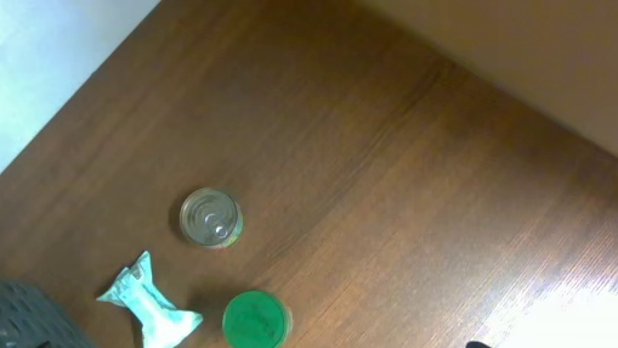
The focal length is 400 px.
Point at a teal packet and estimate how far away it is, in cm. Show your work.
Location: (169, 323)
Opposite edges: (119, 274), (177, 343)
Size in pixels = sqrt((177 - 119)^2 + (343 - 274)^2) = 90 px
True size ≈ 11.3 cm
Depth = focal length * true size / size in pixels = 400 * 11.3 / 90 = 50.2 cm
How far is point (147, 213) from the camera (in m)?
0.542
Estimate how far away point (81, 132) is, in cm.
58.9
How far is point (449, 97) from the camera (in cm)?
50.6
